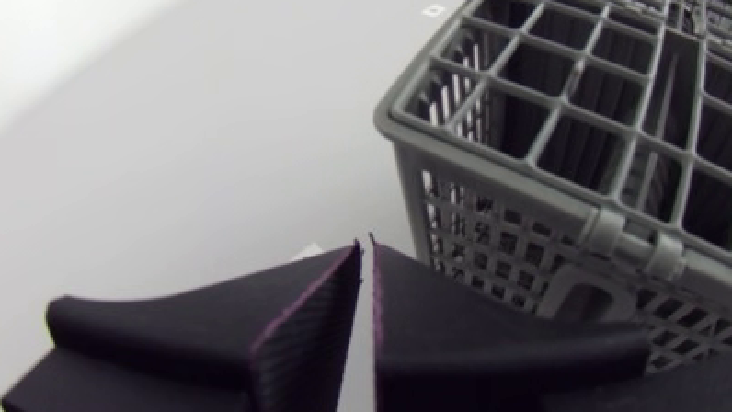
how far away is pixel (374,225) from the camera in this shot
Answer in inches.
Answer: 8 in.
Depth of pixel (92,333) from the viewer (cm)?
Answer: 4 cm.
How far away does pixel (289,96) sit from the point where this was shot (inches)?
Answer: 11 in.
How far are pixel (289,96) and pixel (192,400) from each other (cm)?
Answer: 26 cm.
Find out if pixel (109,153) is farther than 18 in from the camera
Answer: No.
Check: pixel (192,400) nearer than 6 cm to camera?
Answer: Yes.
